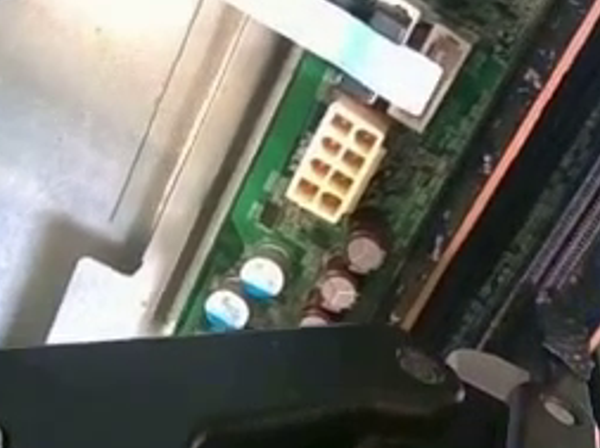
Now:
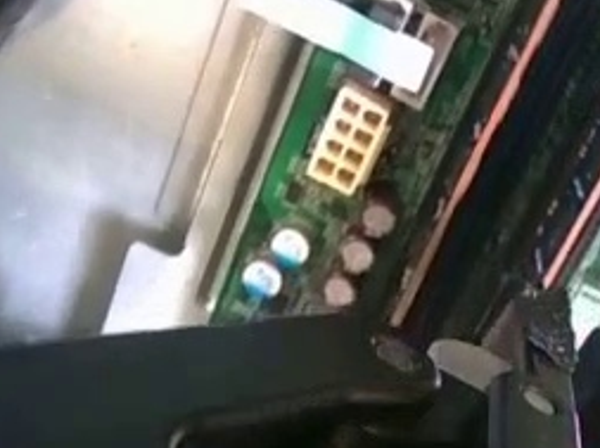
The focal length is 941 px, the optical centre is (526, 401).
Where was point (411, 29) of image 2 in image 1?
[416, 41]
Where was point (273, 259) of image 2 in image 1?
[242, 288]
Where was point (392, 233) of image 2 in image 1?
[380, 269]
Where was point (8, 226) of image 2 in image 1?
out of view
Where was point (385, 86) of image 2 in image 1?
[382, 104]
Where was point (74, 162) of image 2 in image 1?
[20, 160]
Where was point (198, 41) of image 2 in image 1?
[170, 33]
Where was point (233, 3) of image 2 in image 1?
out of view
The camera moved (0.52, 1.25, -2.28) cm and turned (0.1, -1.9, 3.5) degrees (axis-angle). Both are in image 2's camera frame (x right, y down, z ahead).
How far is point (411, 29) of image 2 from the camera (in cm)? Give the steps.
In image 1: (416, 41)
Lens distortion: small
Without the rotation = (416, 41) rotated by (-0.1, 1.9, -3.5) degrees = (426, 51)
Disparity in y = 51 - 29 = 22 px
Pixels from centre = 51 - 401 = -350 px
Depth = (focal length * move down - pixels from centre * move ahead) / disparity = (941 * 1.25 - (-350) * (-2.28)) / 22 = (1176.25 - 798) / 22 = 378.25 / 22 = 17.2 cm
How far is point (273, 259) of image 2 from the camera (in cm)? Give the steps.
In image 1: (242, 288)
Lens distortion: small
Without the rotation = (242, 288) rotated by (-0.1, 1.9, -3.5) degrees = (270, 307)
Disparity in y = 307 - 259 = 48 px
Pixels from centre = 307 - 401 = -94 px
Depth = (focal length * move down - pixels from centre * move ahead) / disparity = (941 * 1.25 - (-94) * (-2.28)) / 48 = (1176.25 - 214.32) / 48 = 961.93 / 48 = 20.0 cm
